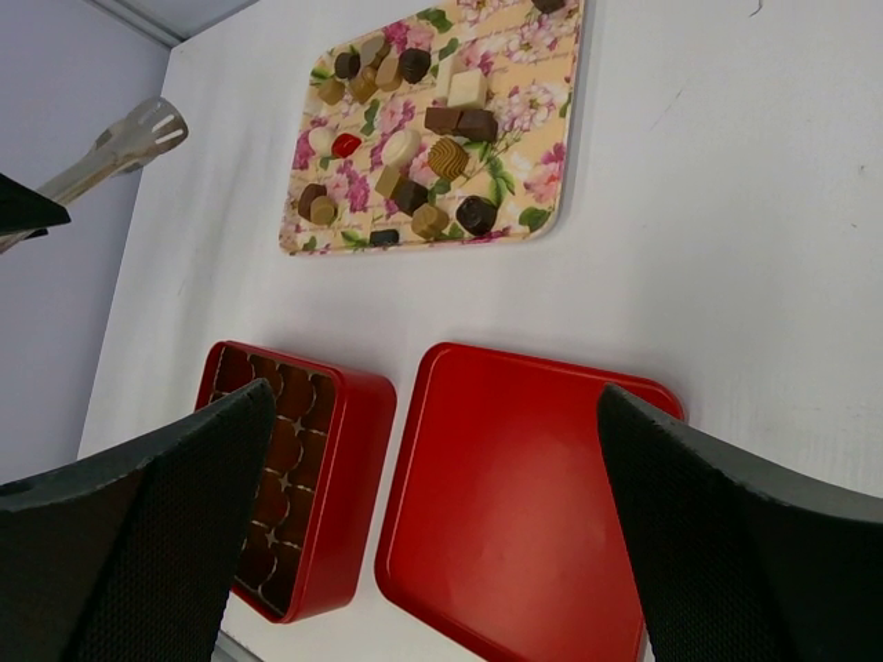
- farther from the fingertips — the chocolate at (443, 156) or the red box at (355, 455)?
= chocolate
- Is moving the gripper left a move toward the flowered tray at (545, 139)? (Y/N)
= N
- To get the flowered tray at (545, 139) onto the red box at (355, 455), is the required image direction down or up?
= down
